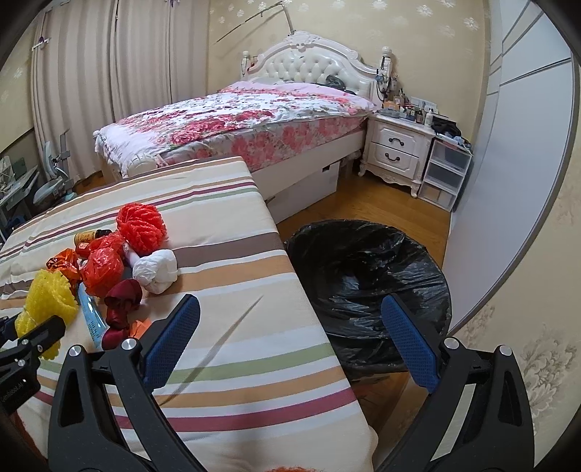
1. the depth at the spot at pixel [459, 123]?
134.3 centimetres
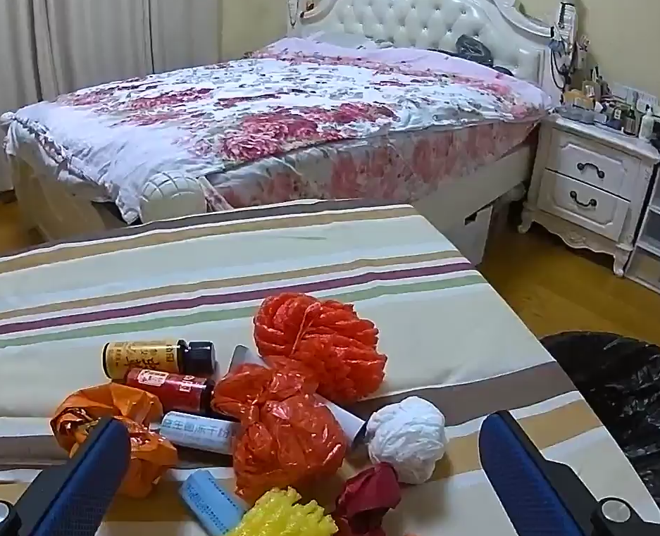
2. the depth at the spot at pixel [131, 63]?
249.7 centimetres
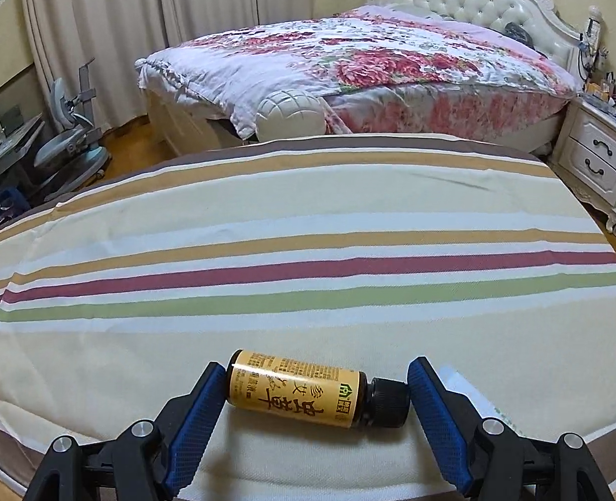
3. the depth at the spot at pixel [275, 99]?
35.2 centimetres
